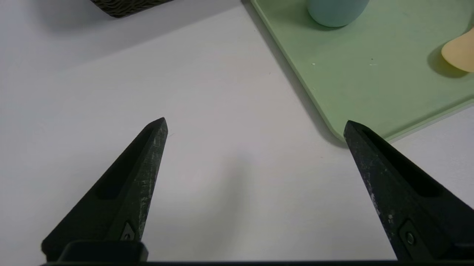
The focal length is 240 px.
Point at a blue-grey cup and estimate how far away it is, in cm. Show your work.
Position in the image: (333, 13)
Endpoints: (309, 13), (361, 13)
Size in pixels = 361 - 309 = 52 px
True size ≈ 5.4 cm
Distance = focal length · true size / size in pixels = 240 · 5.4 / 52 = 24.9 cm
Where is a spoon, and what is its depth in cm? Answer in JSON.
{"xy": [458, 49], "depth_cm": 24.7}
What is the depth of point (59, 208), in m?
0.221
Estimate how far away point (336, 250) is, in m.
0.198
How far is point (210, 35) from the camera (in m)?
0.283
